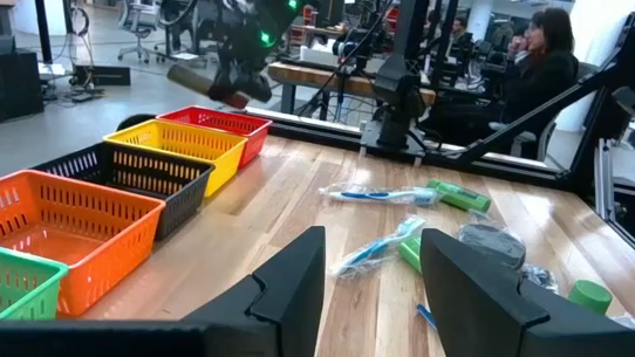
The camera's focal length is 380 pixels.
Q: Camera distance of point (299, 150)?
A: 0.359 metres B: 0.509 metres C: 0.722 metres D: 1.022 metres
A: C
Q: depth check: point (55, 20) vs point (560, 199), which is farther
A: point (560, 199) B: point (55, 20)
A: B
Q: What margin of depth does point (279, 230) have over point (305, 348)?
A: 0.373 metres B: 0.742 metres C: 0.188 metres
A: A
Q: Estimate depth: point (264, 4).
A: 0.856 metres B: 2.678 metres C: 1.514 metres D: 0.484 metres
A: D
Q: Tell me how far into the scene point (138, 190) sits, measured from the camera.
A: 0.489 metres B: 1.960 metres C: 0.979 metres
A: A
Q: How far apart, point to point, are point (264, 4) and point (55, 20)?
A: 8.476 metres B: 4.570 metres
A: B
